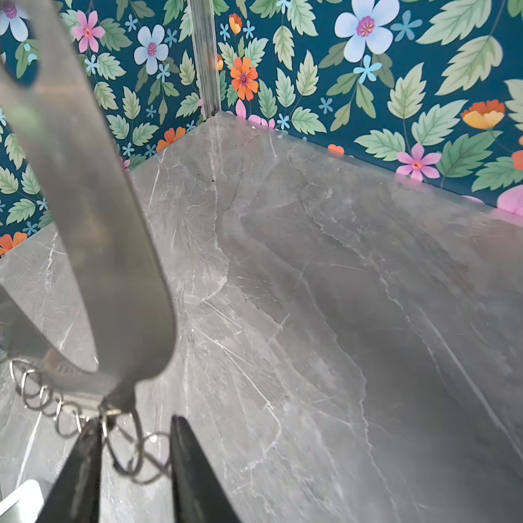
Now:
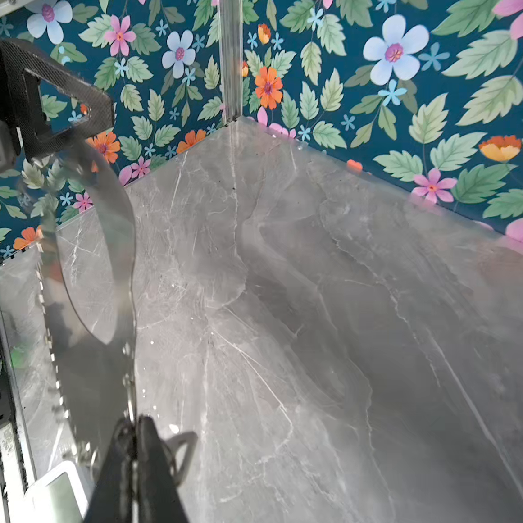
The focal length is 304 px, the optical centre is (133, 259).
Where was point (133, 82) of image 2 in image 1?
[105, 79]
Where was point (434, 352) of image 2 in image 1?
[431, 335]
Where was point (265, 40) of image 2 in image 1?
[237, 30]
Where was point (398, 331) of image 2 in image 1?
[390, 315]
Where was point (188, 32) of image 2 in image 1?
[159, 27]
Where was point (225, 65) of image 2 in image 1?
[200, 59]
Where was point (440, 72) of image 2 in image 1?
[414, 41]
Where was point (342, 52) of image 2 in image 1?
[314, 33]
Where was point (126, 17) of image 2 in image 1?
[93, 13]
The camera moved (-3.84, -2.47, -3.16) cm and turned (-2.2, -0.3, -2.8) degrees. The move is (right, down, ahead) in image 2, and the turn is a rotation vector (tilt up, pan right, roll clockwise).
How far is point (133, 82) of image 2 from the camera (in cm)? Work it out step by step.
In image 1: (105, 79)
Lens distortion: small, but non-square pixels can throw off triangulation
Estimated depth ≈ 68.6 cm
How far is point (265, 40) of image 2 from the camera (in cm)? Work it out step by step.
In image 1: (237, 30)
Lens distortion: small, but non-square pixels can throw off triangulation
Estimated depth ≈ 65.0 cm
